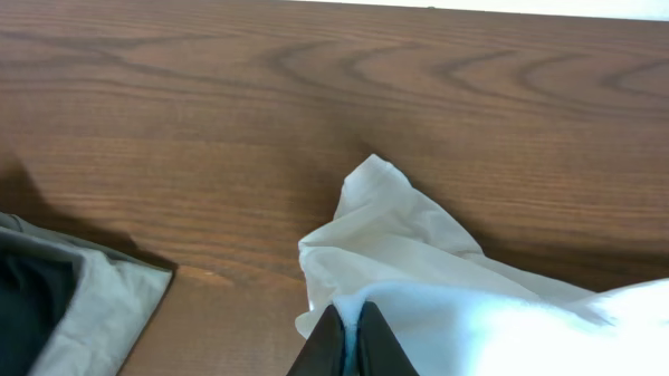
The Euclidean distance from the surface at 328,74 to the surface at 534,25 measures 0.27m.
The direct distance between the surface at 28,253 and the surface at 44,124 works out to 0.18m.
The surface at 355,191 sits 0.35m from the camera.
